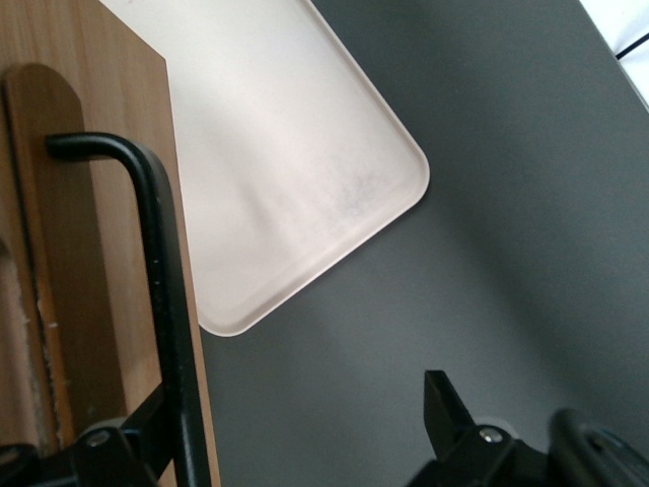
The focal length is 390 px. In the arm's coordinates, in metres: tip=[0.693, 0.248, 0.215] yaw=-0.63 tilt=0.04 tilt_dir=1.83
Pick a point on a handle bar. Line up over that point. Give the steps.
Handle bar: pixel (162, 275)
Going straight down, the gripper lands at: (329, 275)
Offset right in the image: about -0.037 m
Offset up in the image: about 0.049 m
Image right, in the arm's axes = (cos(yaw), sin(yaw)) = (cos(-0.63), sin(-0.63)) = (0.808, -0.589)
Image up, in the arm's axes = (-sin(yaw), cos(yaw)) = (0.589, 0.808)
Move = offset right * image right + offset up * image up = -0.037 * (0.808, -0.589) + 0.049 * (0.589, 0.808) = (-0.001, 0.061) m
Target = tip + move = (0.693, 0.248) + (-0.001, 0.061) = (0.692, 0.309) m
Distance to move = sqrt((-0.001)^2 + 0.061^2) = 0.061 m
Lined up before the move (within 0.02 m)? 0.061 >= 0.02, so no
